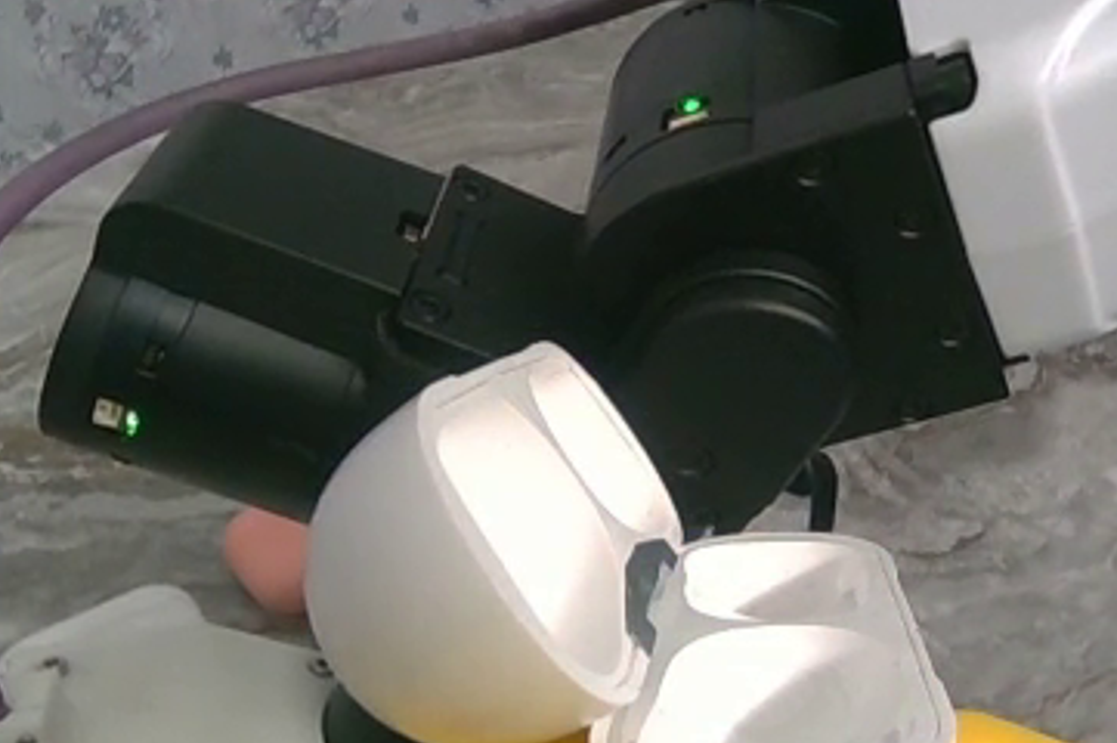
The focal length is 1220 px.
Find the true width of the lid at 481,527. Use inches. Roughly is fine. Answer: 1 in
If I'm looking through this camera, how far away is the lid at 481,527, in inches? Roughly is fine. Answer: 3 in
